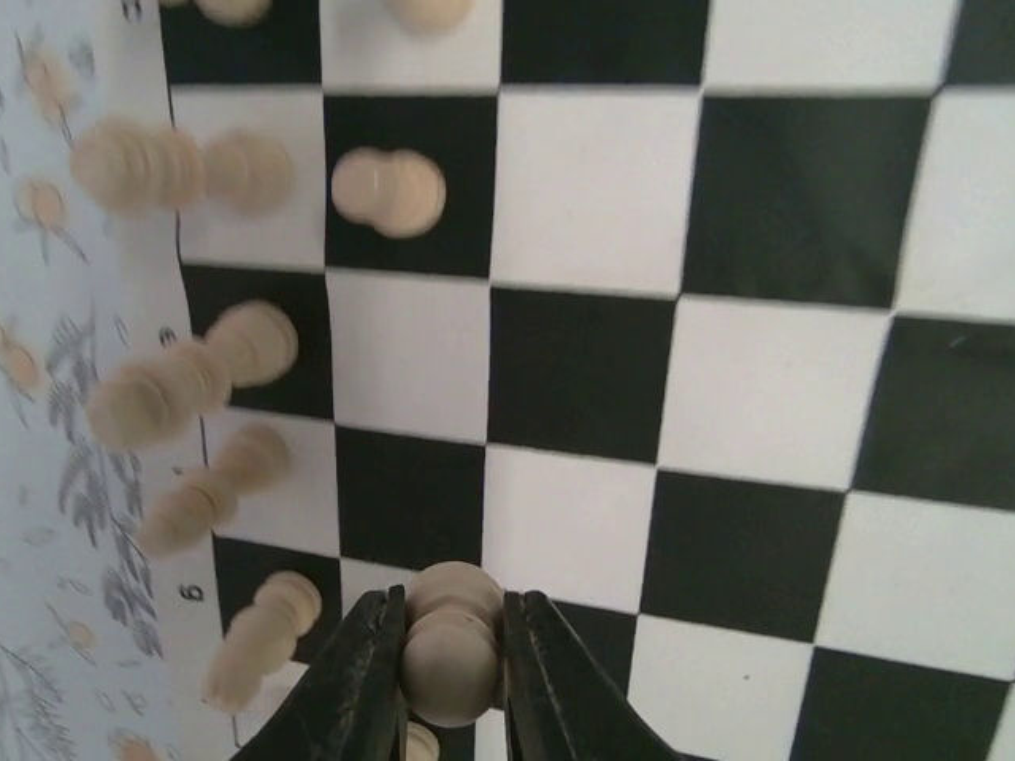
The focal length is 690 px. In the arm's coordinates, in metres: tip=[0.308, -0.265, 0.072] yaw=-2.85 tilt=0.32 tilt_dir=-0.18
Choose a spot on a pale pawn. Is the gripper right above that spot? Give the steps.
Pale pawn: pixel (248, 468)
Spot straight below the gripper: (453, 626)
Offset right in the image ≈ -0.064 m
Offset up in the image ≈ -0.005 m (measured in the arm's xy plane; from this camera angle, the point appears above the landing spot)
Image right, in the arm's axes = (cos(yaw), sin(yaw)) = (cos(-2.85), sin(-2.85)) = (-0.958, -0.287)
Image up, in the arm's axes = (-sin(yaw), cos(yaw)) = (0.287, -0.958)
Move = offset right × image right + offset up × image up = -0.064 × (-0.958, -0.287) + (-0.005) × (0.287, -0.958) = (0.060, 0.023) m
New position = tip + move = (0.308, -0.265) + (0.060, 0.023) = (0.368, -0.242) m
Length of the move = √(0.060² + 0.023²) = 0.064 m
Lined up (within 0.02 m)? 0.064 ≥ 0.02, so no
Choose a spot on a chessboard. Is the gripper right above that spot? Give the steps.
Chessboard: pixel (706, 392)
Spot straight below the gripper: (453, 626)
Offset right in the image ≈ 0.035 m
Offset up in the image ≈ 0.017 m
Image right, in the arm's axes = (cos(yaw), sin(yaw)) = (cos(-2.85), sin(-2.85)) = (-0.958, -0.287)
Image up, in the arm's axes = (-sin(yaw), cos(yaw)) = (0.287, -0.958)
Move = offset right × image right + offset up × image up = 0.035 × (-0.958, -0.287) + 0.017 × (0.287, -0.958) = (-0.029, -0.026) m
New position = tip + move = (0.308, -0.265) + (-0.029, -0.026) = (0.279, -0.291) m
Length of the move = √((-0.029)² + (-0.026)²) = 0.039 m
Lined up (within 0.02 m)? 0.039 ≥ 0.02, so no
